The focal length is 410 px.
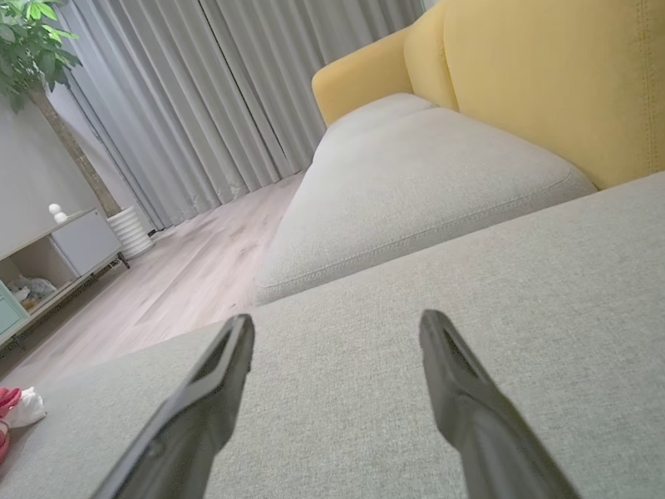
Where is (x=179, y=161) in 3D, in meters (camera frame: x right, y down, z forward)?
(-1.402, -0.794, 3.846)

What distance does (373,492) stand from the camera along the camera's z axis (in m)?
0.21

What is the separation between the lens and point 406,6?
333.7 cm

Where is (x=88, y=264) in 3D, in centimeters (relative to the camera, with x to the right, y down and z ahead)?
(-159.1, 10.1, 266.0)

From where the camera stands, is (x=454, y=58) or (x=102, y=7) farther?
(x=102, y=7)

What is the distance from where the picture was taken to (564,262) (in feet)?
1.11

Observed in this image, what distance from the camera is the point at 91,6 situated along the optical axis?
3423 millimetres

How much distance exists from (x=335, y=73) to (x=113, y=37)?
6.737ft

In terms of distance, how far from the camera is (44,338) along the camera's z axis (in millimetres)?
2257

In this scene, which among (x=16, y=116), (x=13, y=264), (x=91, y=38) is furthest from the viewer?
(x=91, y=38)

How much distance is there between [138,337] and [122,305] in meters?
0.63

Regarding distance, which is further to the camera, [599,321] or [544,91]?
[544,91]

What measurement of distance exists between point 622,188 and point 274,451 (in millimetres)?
445

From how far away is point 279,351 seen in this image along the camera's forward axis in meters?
0.38

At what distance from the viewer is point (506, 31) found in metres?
0.83

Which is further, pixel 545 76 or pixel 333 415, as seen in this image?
pixel 545 76

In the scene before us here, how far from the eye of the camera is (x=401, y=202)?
0.69 meters

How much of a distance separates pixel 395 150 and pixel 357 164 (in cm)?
10.3

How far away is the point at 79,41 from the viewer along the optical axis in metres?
3.52

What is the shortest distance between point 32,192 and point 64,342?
4.614 feet

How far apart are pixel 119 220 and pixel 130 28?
62.20 inches

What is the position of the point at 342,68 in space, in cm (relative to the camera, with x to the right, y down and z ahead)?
(6.0, -113.9, 273.5)

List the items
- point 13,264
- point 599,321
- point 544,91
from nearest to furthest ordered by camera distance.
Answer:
point 599,321
point 544,91
point 13,264
